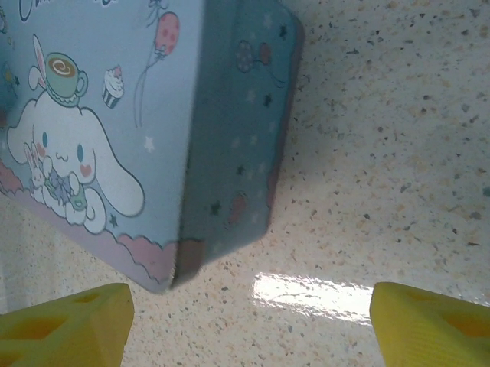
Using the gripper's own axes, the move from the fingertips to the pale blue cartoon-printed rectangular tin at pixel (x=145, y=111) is 3.7 centimetres to the left, 4.9 centimetres up and 3.8 centimetres forward.
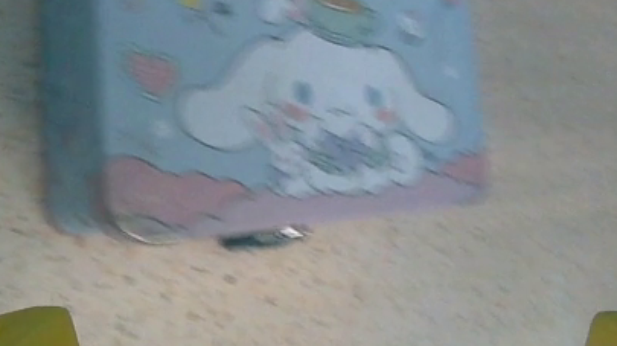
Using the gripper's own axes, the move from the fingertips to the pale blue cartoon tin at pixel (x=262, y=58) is 2.3 centimetres to the left, 0.1 centimetres up and 12.1 centimetres forward.
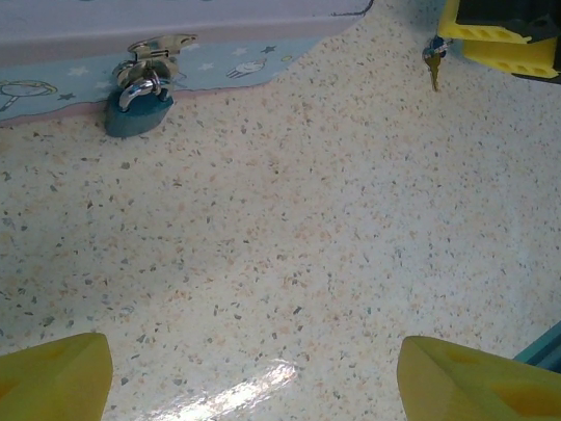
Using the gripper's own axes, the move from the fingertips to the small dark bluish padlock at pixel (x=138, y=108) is 4.5 centimetres to the left, 3.6 centimetres up and 8.9 centimetres forward.
